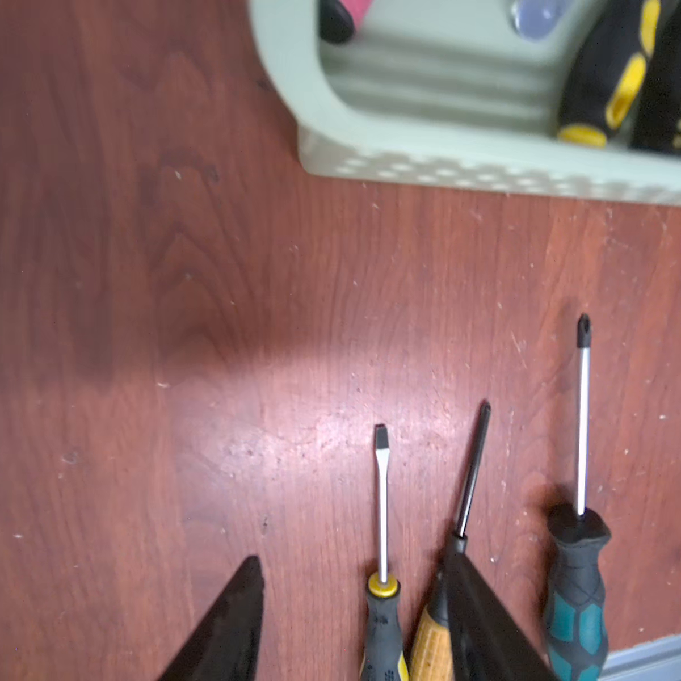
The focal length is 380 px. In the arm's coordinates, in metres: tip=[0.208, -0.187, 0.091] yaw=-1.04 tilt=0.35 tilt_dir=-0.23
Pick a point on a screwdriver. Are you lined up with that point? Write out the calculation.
Screwdriver: at (576, 637)
Where the gripper would land: (317, 425)
Offset right in the image: about 0.133 m
Offset up in the image: about -0.117 m
Image right, in the arm's axes = (cos(yaw), sin(yaw)) = (cos(-1.04), sin(-1.04)) = (0.506, -0.862)
Image up, in the arm's axes = (-sin(yaw), cos(yaw)) = (0.862, 0.506)
Move = offset right * image right + offset up * image up = 0.133 * (0.506, -0.862) + (-0.117) * (0.862, 0.506) = (-0.034, -0.174) m
New position = tip + move = (0.208, -0.187) + (-0.034, -0.174) = (0.174, -0.361) m
Length of the move = sqrt((-0.034)^2 + (-0.174)^2) = 0.177 m
Lined up (within 0.02 m)? 0.177 >= 0.02, so no
